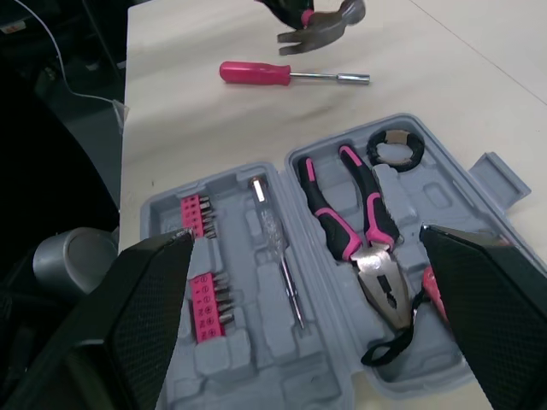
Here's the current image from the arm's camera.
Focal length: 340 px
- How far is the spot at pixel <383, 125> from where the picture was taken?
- 287 mm
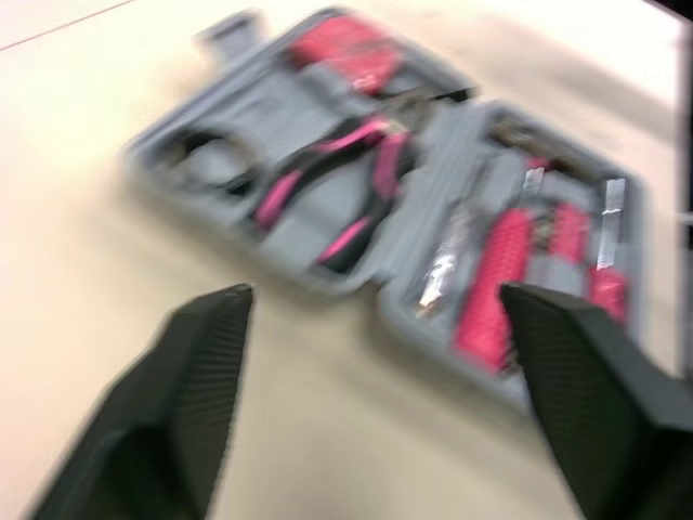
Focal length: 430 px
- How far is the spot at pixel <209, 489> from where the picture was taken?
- 74 mm
